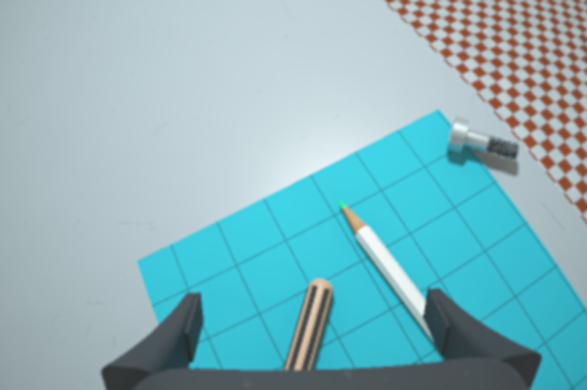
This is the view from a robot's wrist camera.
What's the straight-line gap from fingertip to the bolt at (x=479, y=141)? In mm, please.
168 millimeters

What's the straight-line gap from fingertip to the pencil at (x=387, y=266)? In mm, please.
97 millimeters

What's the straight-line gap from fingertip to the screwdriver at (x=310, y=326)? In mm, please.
79 millimeters

